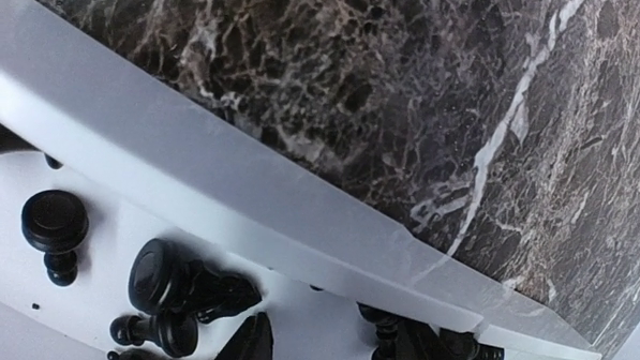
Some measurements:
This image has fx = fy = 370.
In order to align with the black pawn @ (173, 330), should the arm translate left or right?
left
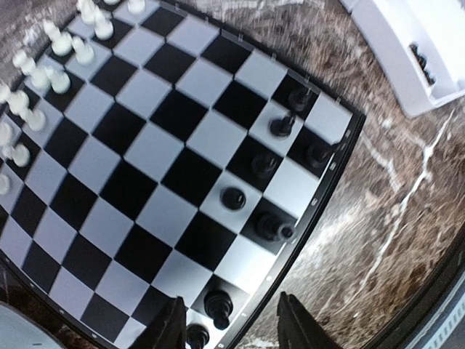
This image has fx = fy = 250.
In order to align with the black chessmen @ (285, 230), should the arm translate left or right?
right
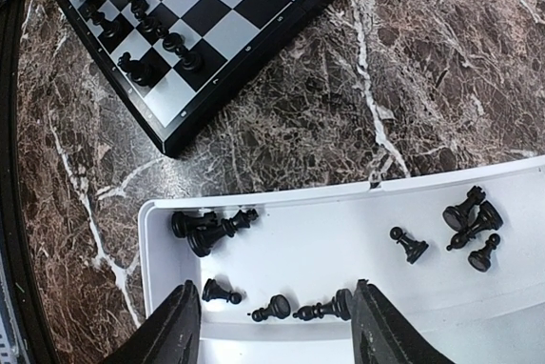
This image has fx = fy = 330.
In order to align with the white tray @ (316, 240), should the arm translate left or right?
right
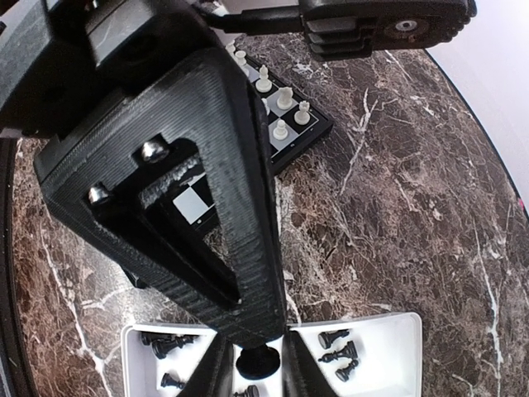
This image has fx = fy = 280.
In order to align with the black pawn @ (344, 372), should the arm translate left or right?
right
